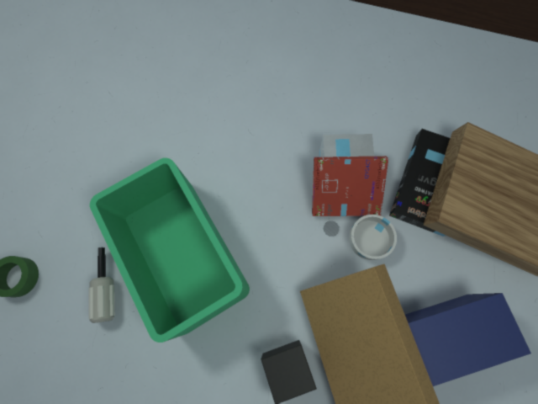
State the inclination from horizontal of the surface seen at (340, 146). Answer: 0°
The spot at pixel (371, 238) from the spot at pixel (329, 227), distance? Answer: 2.0 inches
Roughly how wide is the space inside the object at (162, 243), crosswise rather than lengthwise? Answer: 3.4 inches
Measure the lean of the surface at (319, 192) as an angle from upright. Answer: 47°
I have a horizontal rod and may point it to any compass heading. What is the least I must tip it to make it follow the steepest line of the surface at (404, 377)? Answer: 45°
